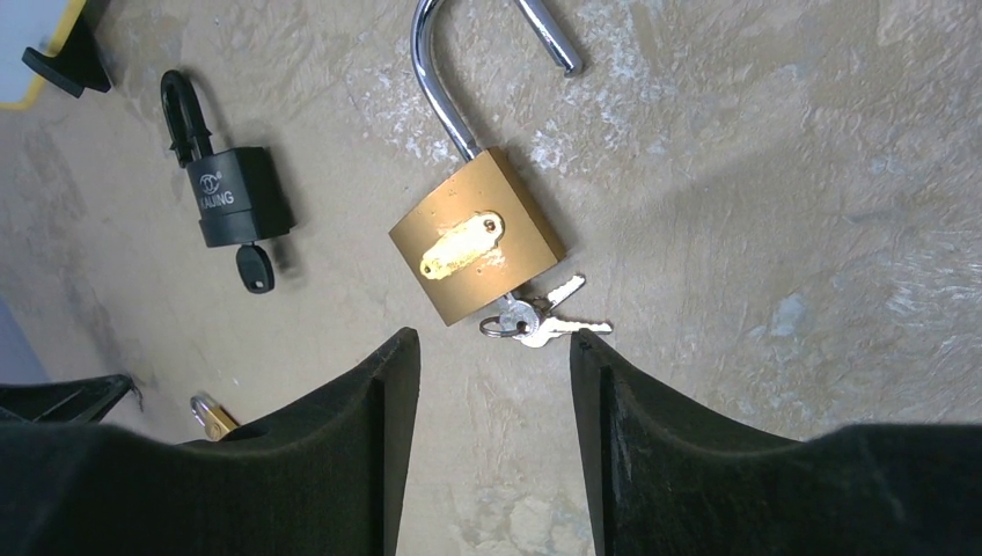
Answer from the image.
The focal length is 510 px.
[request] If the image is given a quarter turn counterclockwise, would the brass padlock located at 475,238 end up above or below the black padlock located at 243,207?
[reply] above
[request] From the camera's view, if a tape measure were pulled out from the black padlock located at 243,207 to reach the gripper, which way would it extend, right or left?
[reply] right
